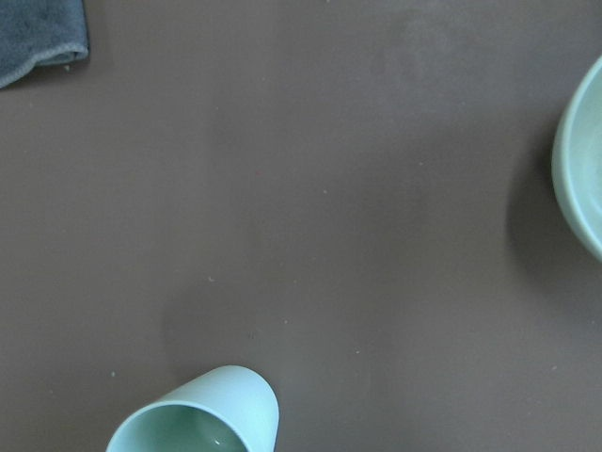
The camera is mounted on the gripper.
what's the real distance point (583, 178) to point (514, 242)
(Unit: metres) Approximately 0.048 metres.
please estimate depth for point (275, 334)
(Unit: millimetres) Approximately 272 millimetres.
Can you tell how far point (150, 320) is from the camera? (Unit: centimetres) Approximately 28.5 centimetres.
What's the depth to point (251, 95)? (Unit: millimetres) Approximately 274 millimetres.
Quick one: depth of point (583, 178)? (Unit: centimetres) Approximately 23.0 centimetres.
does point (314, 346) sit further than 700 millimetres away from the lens No.
